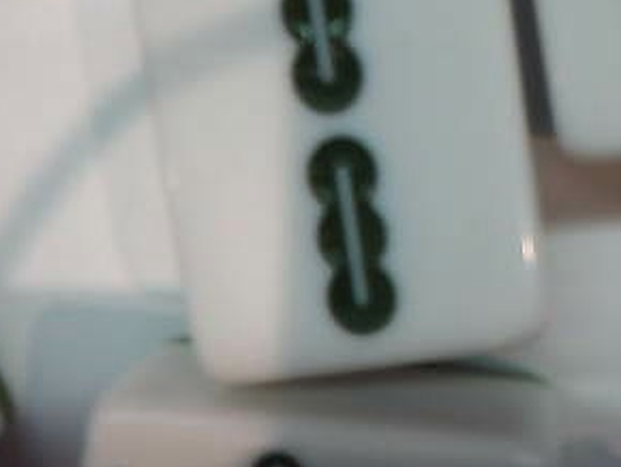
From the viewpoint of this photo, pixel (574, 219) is 10 cm away.
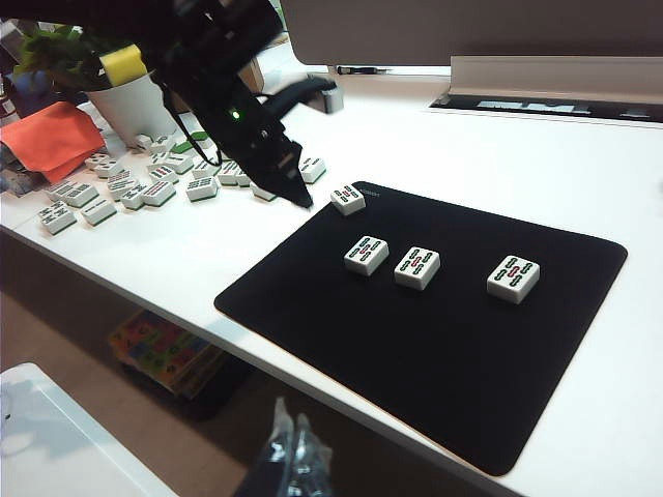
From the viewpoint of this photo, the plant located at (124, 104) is 92 cm away.
